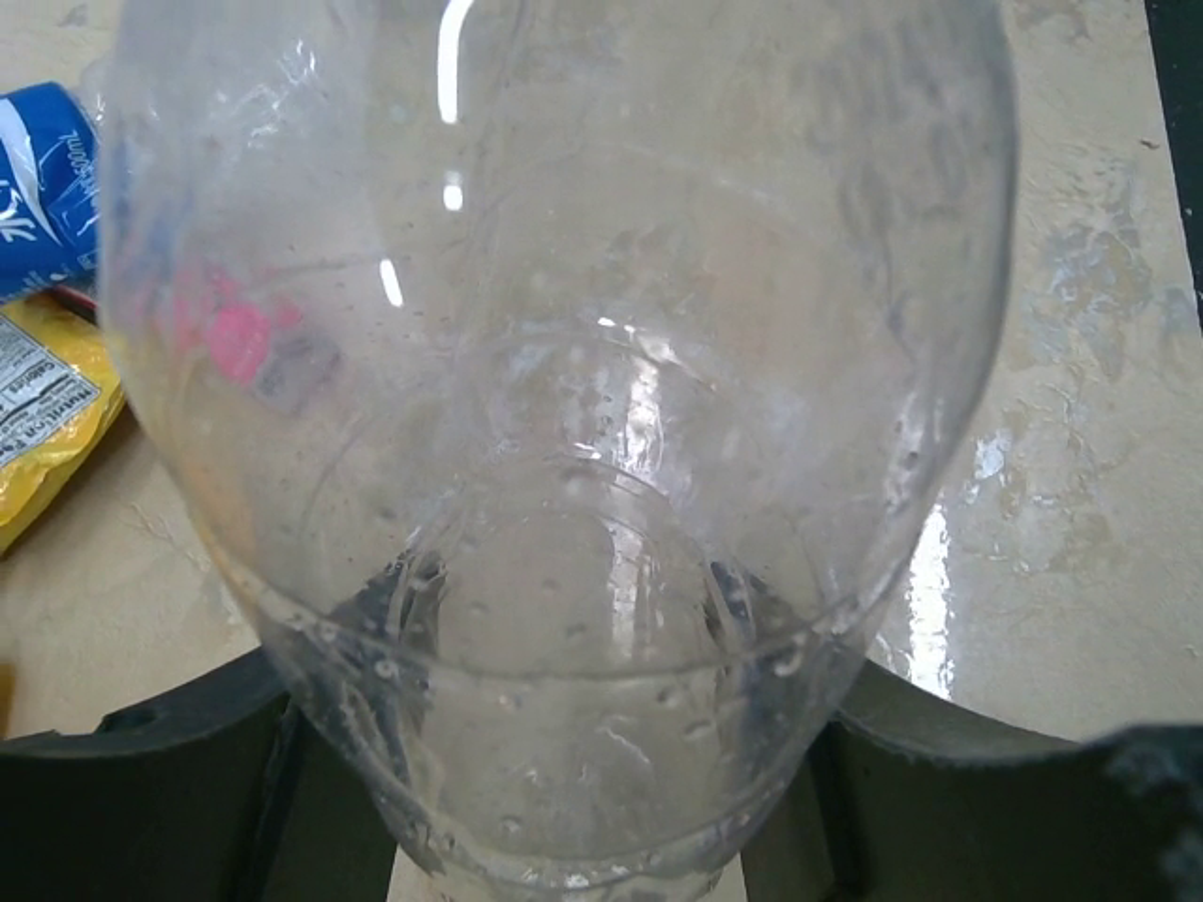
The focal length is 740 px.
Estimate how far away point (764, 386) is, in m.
0.263
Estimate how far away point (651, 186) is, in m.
0.295
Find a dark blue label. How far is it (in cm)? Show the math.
Location: (47, 139)
Edges: (48, 83), (48, 284)
Size in the image = 284 − 83 = 201 px
Actual size ≈ 7.5 cm
Distance from the camera = focal length × actual size ÷ size in the image = 740 × 7.5 ÷ 201 = 27.6 cm
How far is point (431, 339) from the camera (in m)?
0.274
